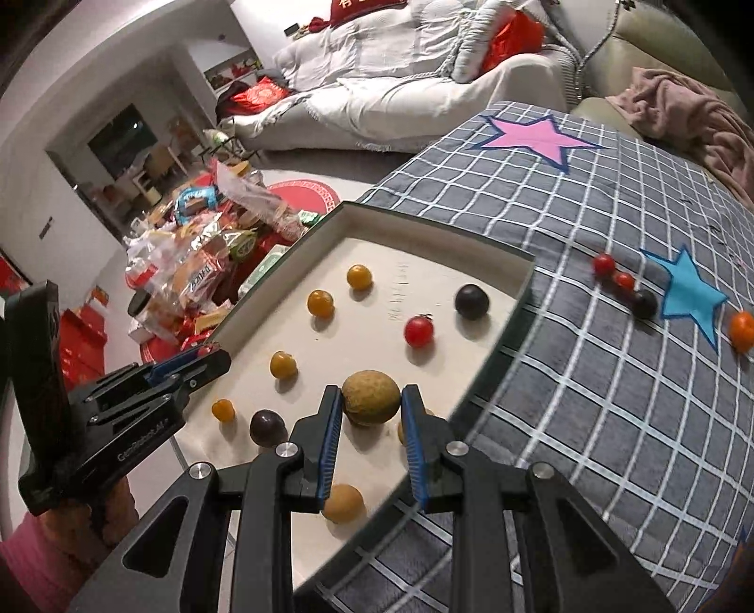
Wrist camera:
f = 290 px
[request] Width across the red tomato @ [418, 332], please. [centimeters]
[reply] 2.1 cm
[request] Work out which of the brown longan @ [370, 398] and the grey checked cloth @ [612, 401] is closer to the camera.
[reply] the brown longan
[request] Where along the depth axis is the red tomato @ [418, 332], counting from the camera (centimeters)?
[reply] 19.9 cm
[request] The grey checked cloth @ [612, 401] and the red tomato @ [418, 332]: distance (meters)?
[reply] 0.154 m
